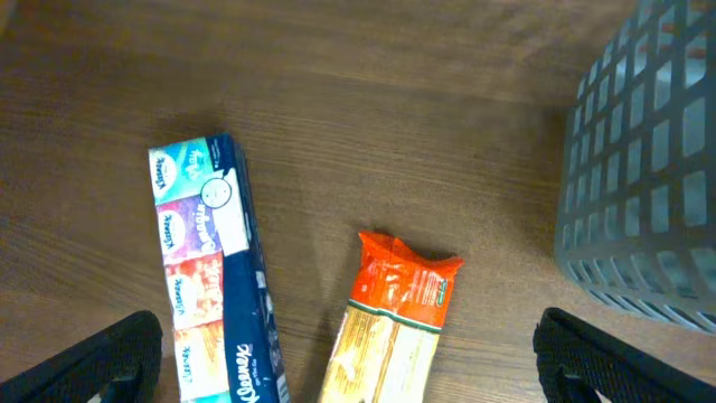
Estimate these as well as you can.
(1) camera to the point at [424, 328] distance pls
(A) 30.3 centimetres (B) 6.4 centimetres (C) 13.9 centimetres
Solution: (A) 30.3 centimetres
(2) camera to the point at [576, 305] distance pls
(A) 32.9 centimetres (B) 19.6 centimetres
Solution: (A) 32.9 centimetres
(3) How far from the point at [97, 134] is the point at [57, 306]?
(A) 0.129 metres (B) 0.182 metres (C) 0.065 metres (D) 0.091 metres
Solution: (B) 0.182 metres
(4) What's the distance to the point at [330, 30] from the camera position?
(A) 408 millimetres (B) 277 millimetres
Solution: (A) 408 millimetres
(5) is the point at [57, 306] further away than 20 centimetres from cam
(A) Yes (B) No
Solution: (A) Yes
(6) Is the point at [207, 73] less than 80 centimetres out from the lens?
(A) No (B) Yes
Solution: (B) Yes
